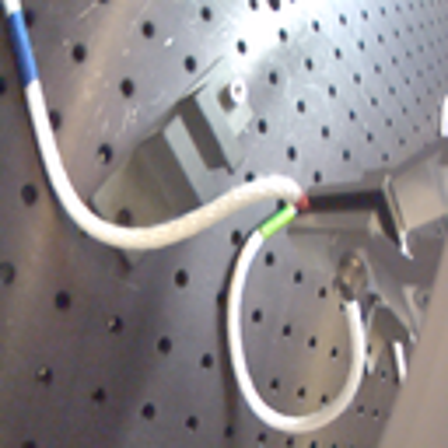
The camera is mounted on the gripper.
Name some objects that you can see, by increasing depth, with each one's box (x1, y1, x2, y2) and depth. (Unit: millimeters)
white cable: [24, 80, 304, 248], 128 mm
gray metal bracket: [91, 60, 252, 228], 145 mm

